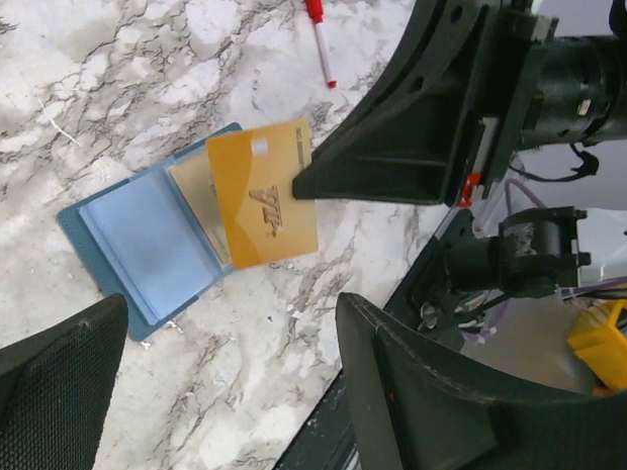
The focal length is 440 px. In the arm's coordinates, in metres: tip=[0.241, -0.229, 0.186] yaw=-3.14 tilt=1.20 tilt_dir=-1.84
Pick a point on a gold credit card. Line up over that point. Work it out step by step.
Gold credit card: at (259, 157)
Spot straight below the gripper: (86, 328)
Gap right in the picture ≈ 0.045 m
Gap up in the picture ≈ 0.083 m
Picture right, in the arm's axes = (cos(yaw), sin(yaw)) = (cos(-3.14), sin(-3.14)) = (-1.000, -0.002)
Picture up, in the arm's axes = (-sin(yaw), cos(yaw)) = (0.002, -1.000)
Move = gap right × picture right + gap up × picture up = 0.045 × (-1.000, -0.002) + 0.083 × (0.002, -1.000) = (-0.045, -0.083) m
New position = tip + move = (0.241, -0.229) + (-0.045, -0.083) = (0.196, -0.312) m
Distance to move = √((-0.045)² + (-0.083)²) = 0.094 m
Already lined up (within 0.02 m)? 0.094 ≥ 0.02, so no
